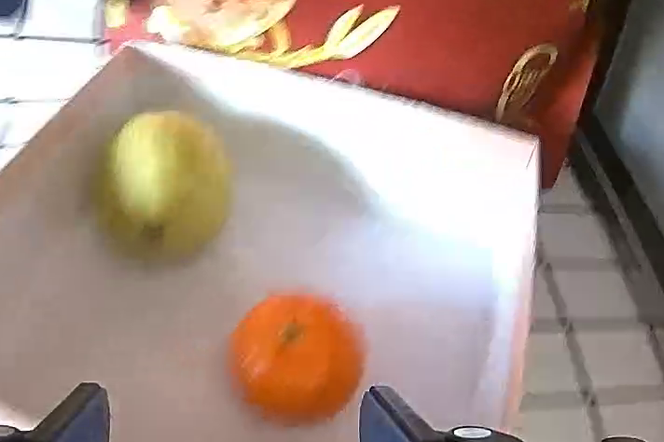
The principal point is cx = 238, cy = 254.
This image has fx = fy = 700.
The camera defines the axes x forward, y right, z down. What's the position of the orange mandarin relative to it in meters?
[0.236, 0.022, 0.042]
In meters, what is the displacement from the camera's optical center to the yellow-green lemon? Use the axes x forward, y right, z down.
[0.276, -0.028, -0.020]
